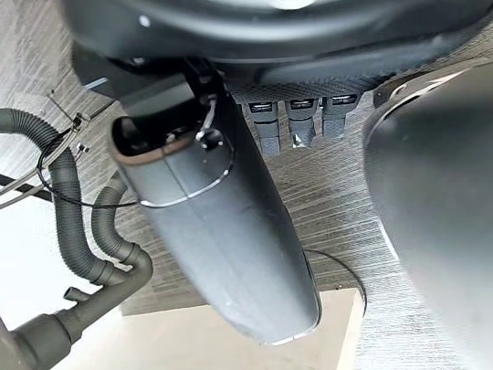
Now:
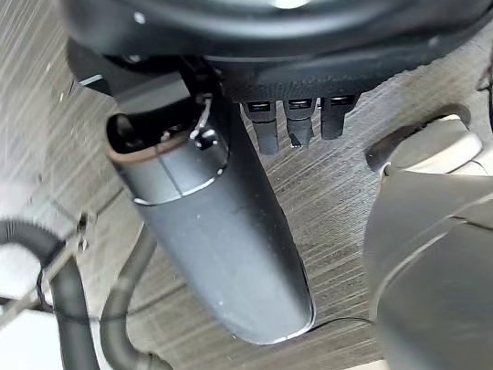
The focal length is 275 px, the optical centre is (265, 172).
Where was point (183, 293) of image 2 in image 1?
hidden
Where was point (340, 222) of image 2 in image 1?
[319, 166]
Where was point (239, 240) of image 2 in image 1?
moved
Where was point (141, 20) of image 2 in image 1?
on the gripper
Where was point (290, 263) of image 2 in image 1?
on the gripper
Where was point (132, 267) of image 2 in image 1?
hidden
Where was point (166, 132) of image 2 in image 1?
on the gripper
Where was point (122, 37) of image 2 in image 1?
on the gripper
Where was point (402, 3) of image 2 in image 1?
on the gripper
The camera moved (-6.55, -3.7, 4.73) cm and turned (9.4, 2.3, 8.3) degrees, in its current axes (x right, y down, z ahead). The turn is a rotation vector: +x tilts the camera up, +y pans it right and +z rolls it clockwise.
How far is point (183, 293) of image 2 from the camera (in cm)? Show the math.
In image 1: hidden, so can't triangulate
Depth by eye ~ 92.1 cm
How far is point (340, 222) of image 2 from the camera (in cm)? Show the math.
In image 1: (319, 166)
Lens distortion: small
Without the rotation = (319, 166) rotated by (-9.4, -2.3, -8.3) degrees = (310, 204)
Disparity in x = 310 - 340 = -30 px
Pixels from centre = 310 - 265 = 45 px
Depth = (focal length * move right - pixels from centre * move ahead) / disparity = (275 * (-6.55) - 45 * 4.73) / (-30) = (-1801.25 - 212.85) / (-30) = -2014.1 / (-30) = 67.1 cm
